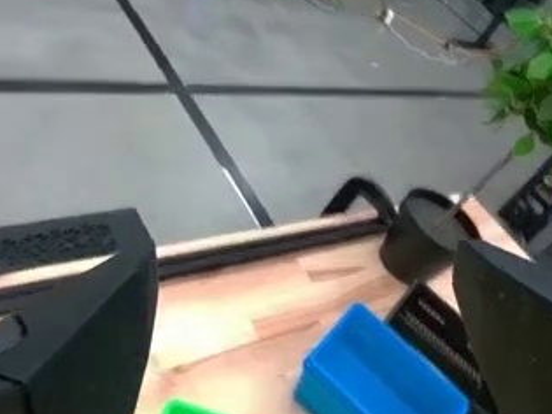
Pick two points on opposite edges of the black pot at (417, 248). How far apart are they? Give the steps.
Actual size ≈ 13.1 cm
Edges: (388, 271), (453, 205)
Size in pixels = √((453 - 388)² + (271 - 205)²) = 93 px
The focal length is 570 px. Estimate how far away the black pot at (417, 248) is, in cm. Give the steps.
Depth = focal length · actual size / size in pixels = 570 · 13.1 / 93 = 80.3 cm
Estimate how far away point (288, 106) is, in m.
2.686
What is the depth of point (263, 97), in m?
2.637
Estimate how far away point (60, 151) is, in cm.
180.7
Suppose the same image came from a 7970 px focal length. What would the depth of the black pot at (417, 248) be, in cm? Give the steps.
Depth = focal length · actual size / size in pixels = 7970 · 13.1 / 93 = 1122.7 cm
